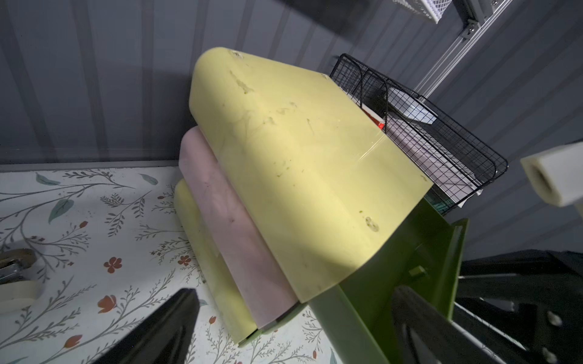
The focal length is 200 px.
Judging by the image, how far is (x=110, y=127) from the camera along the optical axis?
30.2 cm

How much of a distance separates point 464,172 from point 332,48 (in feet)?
1.162

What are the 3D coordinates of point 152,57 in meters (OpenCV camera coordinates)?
(-0.180, -0.151, 0.265)

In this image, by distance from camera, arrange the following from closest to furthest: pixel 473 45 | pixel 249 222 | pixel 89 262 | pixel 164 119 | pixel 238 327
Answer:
1. pixel 249 222
2. pixel 238 327
3. pixel 89 262
4. pixel 164 119
5. pixel 473 45

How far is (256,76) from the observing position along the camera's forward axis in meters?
0.169

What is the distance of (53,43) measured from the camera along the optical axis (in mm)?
216

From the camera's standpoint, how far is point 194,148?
20.8 centimetres

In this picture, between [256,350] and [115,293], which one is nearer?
[115,293]

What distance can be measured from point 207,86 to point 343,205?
13.5 cm

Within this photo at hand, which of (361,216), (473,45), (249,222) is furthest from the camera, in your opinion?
(473,45)

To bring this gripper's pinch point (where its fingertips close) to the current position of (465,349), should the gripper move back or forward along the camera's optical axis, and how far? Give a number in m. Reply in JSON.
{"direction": "back", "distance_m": 0.036}

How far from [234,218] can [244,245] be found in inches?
0.90

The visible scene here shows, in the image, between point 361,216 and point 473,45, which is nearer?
point 361,216

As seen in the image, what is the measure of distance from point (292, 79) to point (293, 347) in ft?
1.002

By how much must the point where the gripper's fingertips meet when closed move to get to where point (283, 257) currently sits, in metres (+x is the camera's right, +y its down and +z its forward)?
(-0.006, -0.003, 0.042)

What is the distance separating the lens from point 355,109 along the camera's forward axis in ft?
0.804

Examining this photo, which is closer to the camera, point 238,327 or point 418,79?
point 238,327

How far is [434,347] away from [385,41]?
20.68 inches

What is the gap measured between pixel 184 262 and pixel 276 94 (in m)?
0.237

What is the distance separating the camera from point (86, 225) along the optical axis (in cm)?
24.8

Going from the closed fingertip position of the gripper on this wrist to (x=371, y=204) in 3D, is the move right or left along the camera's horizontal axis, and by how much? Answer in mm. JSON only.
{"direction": "right", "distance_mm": 52}

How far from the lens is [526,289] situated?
0.397 ft

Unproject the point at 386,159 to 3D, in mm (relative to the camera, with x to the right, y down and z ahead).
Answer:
(91, -20, 195)

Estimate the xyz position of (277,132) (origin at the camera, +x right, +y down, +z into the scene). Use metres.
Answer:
(-0.009, -0.030, 0.137)

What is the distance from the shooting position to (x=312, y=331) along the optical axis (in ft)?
0.947

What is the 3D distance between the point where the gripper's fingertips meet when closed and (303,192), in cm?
5.2

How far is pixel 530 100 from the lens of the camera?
488mm
